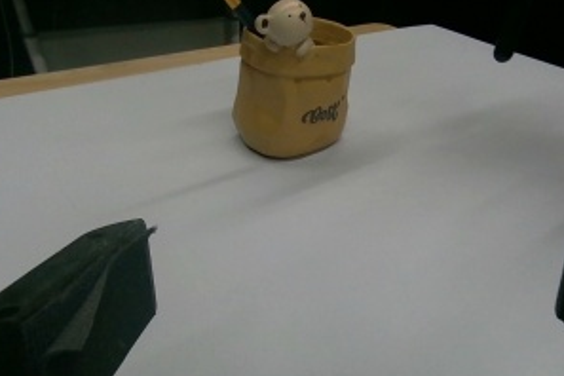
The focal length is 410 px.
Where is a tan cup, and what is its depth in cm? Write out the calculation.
Position in the image: (289, 111)
Endpoints: (239, 81), (347, 94)
Size in pixels = sqrt((347 - 239)^2 + (94 - 81)^2) = 109 px
True size: about 7.4 cm
Depth = focal length * true size / size in pixels = 410 * 7.4 / 109 = 27.8 cm
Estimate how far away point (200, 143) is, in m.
0.302
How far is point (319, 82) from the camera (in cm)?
26.4
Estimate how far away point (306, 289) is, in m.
0.202
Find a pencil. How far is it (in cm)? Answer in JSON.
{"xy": [236, 6], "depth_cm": 24.9}
